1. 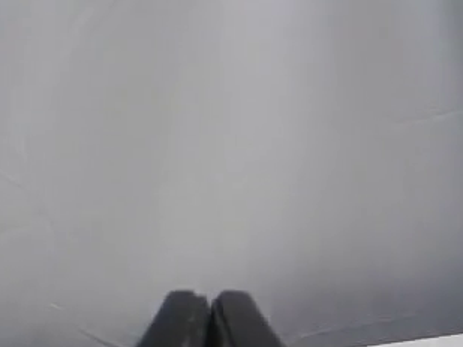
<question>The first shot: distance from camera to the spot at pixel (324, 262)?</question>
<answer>~0.847m</answer>
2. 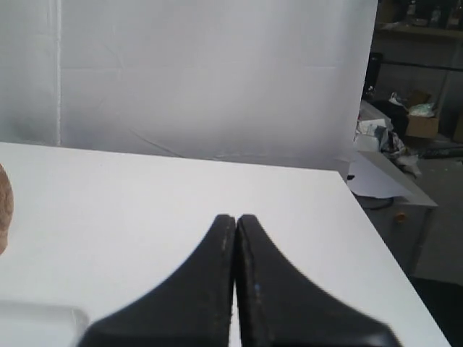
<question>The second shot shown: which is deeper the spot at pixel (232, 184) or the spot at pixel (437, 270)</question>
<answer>The spot at pixel (437, 270)</answer>
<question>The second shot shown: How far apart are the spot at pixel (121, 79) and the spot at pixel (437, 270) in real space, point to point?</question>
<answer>~1.882m</answer>
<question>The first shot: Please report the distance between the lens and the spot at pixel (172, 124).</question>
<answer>~0.819m</answer>
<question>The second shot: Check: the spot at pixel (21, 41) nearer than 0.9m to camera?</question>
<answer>Yes</answer>
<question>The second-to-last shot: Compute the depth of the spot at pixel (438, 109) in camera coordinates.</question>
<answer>~0.823m</answer>
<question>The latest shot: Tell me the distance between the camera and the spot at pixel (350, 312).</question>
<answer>~0.063m</answer>
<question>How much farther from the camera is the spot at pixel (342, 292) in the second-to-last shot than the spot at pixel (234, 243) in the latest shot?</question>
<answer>0.756m</answer>
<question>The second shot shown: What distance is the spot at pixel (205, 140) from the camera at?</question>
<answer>~0.844m</answer>
